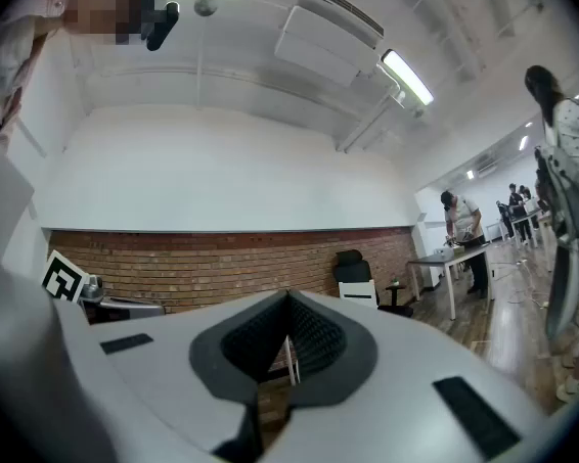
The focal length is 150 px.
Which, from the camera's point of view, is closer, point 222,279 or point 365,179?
point 222,279

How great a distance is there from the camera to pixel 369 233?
2.15m

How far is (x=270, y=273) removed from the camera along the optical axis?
144.9 cm

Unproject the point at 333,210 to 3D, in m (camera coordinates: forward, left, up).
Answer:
(1.802, -0.538, 0.256)

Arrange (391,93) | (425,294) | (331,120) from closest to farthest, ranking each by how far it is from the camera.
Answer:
(391,93), (331,120), (425,294)

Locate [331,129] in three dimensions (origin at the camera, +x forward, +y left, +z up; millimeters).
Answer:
(2158, -698, 1668)

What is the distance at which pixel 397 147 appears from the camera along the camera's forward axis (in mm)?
2686

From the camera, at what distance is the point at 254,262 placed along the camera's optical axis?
4.656ft

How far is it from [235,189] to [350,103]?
7.036 feet

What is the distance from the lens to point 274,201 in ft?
4.97

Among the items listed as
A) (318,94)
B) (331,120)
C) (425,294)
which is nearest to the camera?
(318,94)

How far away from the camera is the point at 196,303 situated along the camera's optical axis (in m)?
1.13

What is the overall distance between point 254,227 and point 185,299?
0.86 metres

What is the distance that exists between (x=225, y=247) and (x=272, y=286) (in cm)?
56.6

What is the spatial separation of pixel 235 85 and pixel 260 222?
1650 millimetres

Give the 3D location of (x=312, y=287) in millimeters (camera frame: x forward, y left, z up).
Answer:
(1573, -239, -593)

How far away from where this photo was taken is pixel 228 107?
156.1 cm

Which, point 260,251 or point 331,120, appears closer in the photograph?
point 260,251

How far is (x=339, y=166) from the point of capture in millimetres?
2099

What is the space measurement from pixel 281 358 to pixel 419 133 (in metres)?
4.38

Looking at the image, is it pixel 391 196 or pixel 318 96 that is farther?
pixel 391 196

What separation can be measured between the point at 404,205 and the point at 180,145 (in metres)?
3.70

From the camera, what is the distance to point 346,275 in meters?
1.59
